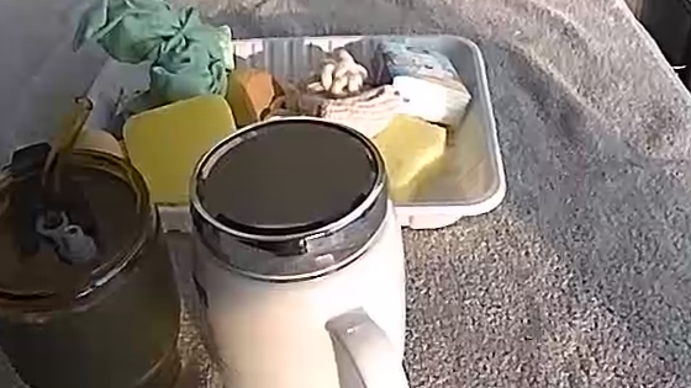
nearer item, the white tray near column 479, row 179 vs the chrome lid near column 286, row 201 - the chrome lid
the chrome lid near column 286, row 201 breadth - 73 mm
range to the green cloth near column 156, row 35 - 429 mm
the chrome lid near column 286, row 201 / the green cloth near column 156, row 35 distance - 236 mm
